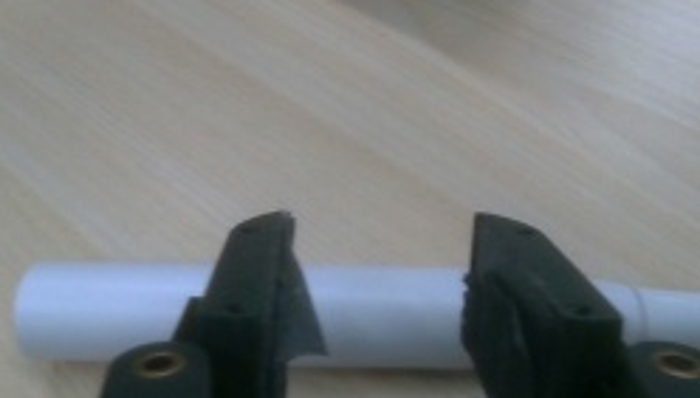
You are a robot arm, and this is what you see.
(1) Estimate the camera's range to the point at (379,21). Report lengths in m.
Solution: The point at (379,21) sits about 0.23 m away.
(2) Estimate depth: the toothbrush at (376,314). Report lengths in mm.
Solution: Around 146 mm.
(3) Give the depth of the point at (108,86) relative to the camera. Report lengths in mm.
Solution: Approximately 217 mm.
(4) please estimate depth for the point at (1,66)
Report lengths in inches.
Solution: It's 9 in away.
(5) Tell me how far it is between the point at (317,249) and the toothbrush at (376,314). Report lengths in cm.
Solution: About 4 cm.
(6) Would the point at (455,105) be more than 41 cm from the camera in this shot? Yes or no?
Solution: no
